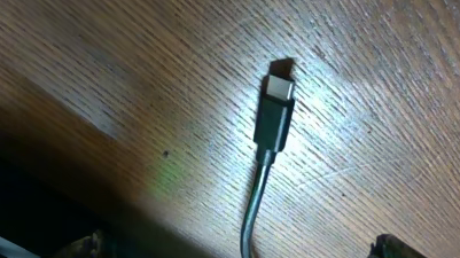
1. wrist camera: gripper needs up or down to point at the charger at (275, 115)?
up
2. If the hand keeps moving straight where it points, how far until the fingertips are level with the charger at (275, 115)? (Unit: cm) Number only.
3.3
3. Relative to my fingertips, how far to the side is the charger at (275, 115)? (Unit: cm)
right: 1.0
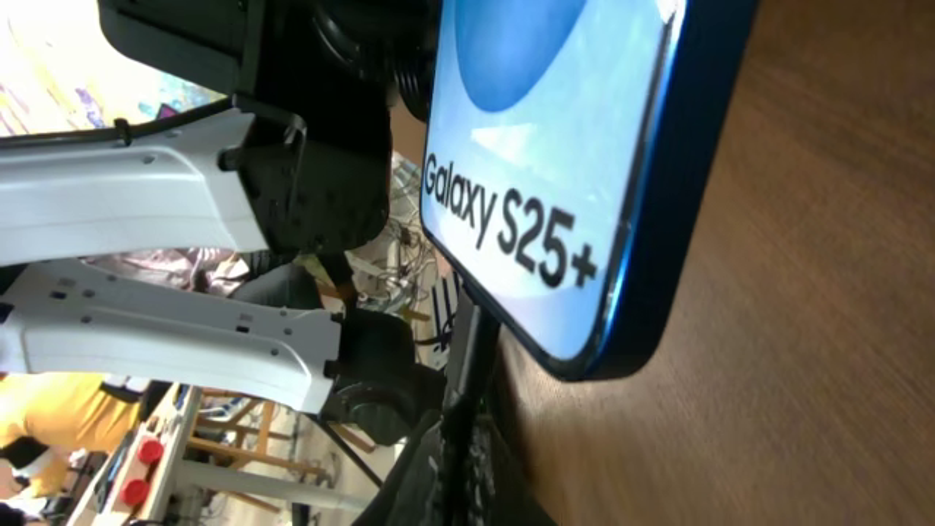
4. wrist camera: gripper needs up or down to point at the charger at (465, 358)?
up
